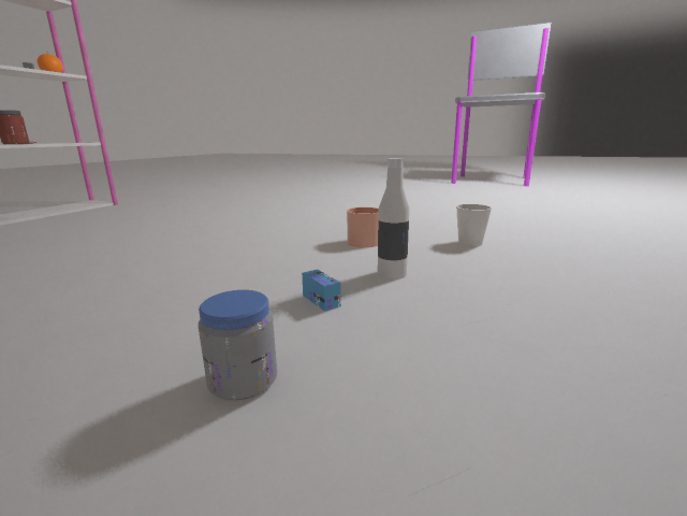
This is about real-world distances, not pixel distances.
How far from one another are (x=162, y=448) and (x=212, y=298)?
0.152m

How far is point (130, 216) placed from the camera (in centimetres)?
136.1

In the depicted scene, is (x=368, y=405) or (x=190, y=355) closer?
(x=368, y=405)

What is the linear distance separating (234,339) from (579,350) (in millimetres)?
438

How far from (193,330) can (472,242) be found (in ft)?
2.261

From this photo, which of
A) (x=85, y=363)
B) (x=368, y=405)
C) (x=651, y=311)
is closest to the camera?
(x=368, y=405)

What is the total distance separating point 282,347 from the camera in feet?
1.660

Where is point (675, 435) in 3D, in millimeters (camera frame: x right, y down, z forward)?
(315, 168, 351)

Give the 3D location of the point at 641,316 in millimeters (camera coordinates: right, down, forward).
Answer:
(464, 91, 578)

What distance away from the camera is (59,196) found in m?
1.868

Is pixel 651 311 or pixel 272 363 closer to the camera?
pixel 272 363

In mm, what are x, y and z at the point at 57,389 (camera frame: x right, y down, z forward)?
(-330, 152, 428)

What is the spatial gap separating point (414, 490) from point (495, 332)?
0.297 metres

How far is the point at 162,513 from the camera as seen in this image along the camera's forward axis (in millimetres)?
286

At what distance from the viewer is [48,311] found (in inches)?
24.52

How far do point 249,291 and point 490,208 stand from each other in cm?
71.5

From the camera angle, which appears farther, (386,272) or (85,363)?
(386,272)

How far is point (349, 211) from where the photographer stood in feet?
3.222

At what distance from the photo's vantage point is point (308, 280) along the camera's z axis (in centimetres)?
63.6

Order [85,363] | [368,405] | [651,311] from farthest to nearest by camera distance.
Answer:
1. [651,311]
2. [85,363]
3. [368,405]

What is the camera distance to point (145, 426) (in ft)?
1.220

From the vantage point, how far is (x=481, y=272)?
2.523 feet

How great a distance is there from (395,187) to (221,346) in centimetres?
44.5
